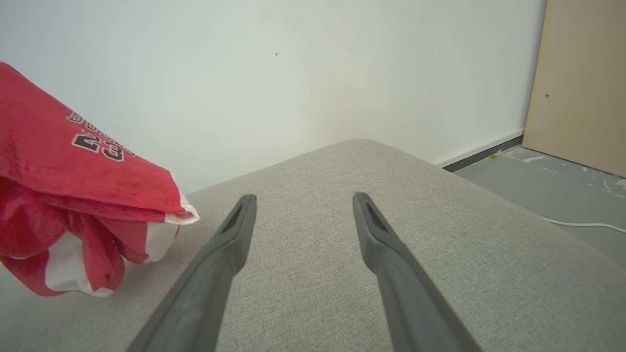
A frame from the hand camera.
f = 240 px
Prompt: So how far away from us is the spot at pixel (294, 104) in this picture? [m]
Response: 0.626

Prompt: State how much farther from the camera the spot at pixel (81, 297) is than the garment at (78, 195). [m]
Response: 0.091

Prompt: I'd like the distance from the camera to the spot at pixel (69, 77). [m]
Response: 0.468

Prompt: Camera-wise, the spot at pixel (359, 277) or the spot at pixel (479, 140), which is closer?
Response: spot at pixel (359, 277)

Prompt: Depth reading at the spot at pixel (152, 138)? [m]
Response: 0.560

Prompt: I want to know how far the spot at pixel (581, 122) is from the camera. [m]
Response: 0.691

